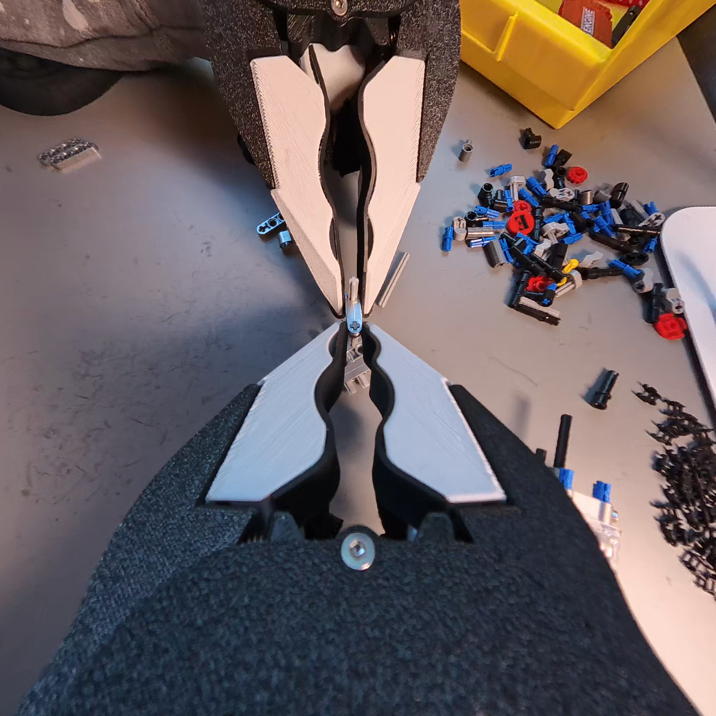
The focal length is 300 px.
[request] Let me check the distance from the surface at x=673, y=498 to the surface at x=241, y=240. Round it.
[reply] My estimate is 28 centimetres.
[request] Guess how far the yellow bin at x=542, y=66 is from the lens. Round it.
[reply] 19 centimetres.
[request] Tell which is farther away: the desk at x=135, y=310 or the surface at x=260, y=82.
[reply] The desk at x=135, y=310 is deeper.
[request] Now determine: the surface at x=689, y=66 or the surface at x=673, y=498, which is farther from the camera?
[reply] The surface at x=689, y=66 is the farther one.
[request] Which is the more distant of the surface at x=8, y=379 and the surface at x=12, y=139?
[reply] The surface at x=12, y=139 is farther.
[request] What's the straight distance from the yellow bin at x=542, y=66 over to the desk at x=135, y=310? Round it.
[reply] About 29 centimetres.
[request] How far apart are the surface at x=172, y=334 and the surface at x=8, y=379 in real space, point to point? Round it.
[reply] 9 centimetres
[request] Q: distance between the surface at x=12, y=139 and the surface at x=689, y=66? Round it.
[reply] 51 centimetres
